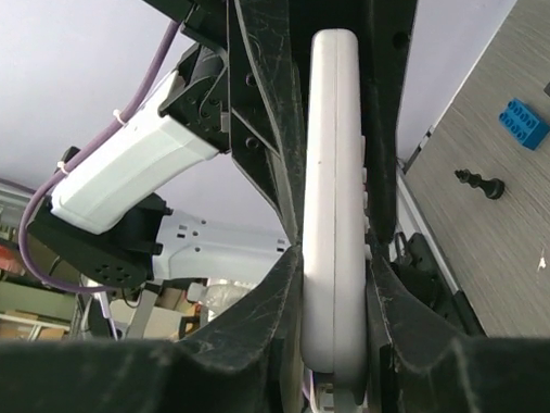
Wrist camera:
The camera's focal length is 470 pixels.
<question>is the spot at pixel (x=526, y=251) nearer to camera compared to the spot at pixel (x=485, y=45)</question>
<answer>yes</answer>
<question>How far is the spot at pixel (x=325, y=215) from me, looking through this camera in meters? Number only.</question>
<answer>0.126</answer>
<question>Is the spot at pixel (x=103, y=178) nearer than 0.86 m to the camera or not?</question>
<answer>yes</answer>
